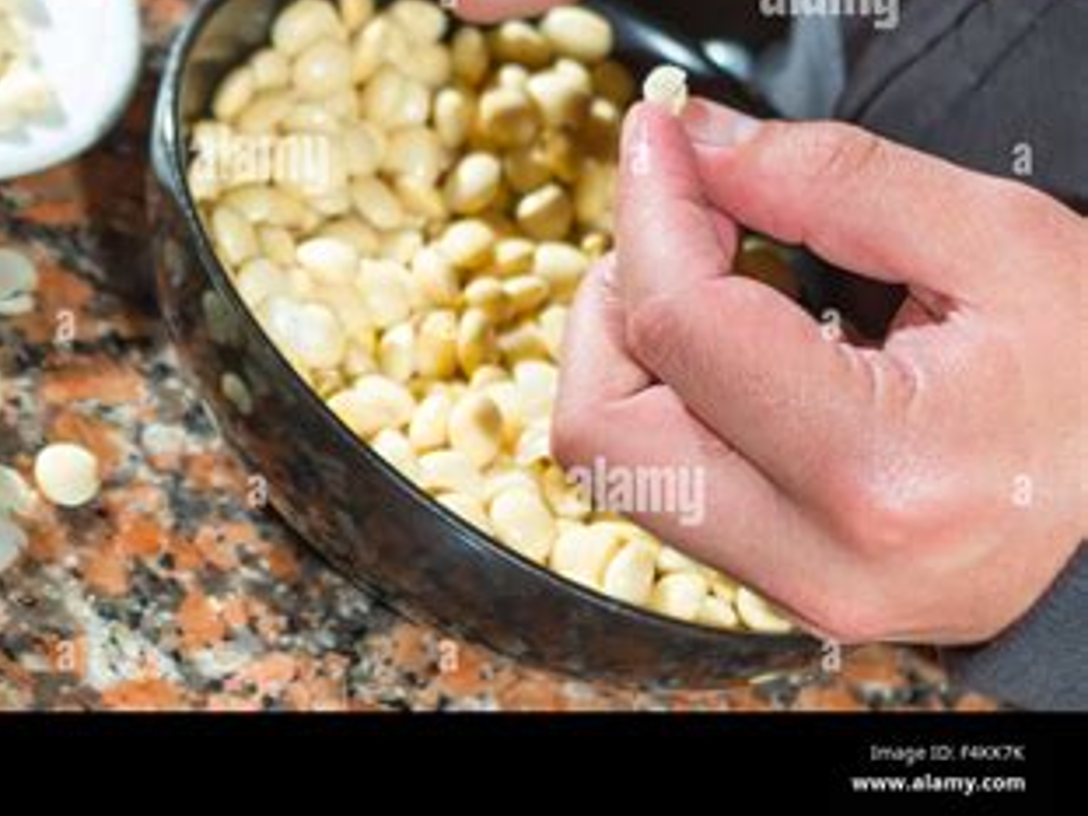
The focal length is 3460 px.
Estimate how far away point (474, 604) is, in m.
0.785
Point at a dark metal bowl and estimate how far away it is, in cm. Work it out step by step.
Position in the image: (334, 453)
Endpoints: (173, 47), (592, 677)
Span in the image = sqrt((592 - 173)^2 + (677 - 47)^2) = 757 px
Actual span ≈ 17.3 cm
Distance = focal length * actual span / span in the image = 3460 * 17.3 / 757 = 79.1 cm
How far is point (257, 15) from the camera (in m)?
0.894
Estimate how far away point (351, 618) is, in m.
0.832
